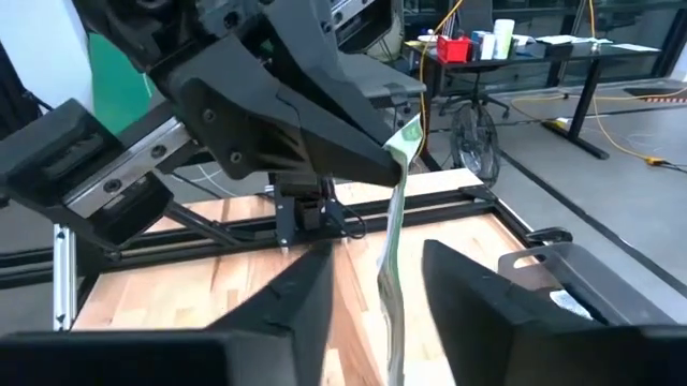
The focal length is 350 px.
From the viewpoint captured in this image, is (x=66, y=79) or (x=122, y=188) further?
(x=66, y=79)

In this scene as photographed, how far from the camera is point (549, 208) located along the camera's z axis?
214.9cm

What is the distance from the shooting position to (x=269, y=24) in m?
0.127

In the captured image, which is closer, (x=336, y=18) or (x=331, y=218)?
(x=336, y=18)

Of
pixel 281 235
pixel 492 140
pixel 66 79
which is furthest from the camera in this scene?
pixel 66 79

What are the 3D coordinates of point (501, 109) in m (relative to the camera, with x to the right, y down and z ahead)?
(1.553, -0.851, 3.548)

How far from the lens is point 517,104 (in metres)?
3.609

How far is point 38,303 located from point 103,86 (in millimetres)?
2829

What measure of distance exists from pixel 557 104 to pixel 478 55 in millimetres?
2064

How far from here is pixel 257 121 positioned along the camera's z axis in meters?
0.123

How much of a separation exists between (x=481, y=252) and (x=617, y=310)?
20.0cm

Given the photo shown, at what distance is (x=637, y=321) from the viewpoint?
0.428 meters

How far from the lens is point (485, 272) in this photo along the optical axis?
80mm

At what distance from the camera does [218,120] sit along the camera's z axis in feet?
0.404

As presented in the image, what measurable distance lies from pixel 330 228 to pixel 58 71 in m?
3.125

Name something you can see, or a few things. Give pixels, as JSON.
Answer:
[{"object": "pale-green-and-white strip", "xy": [392, 232]}]

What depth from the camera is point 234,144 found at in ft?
0.430

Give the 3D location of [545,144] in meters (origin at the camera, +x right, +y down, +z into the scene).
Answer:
(1.658, -0.413, 2.929)
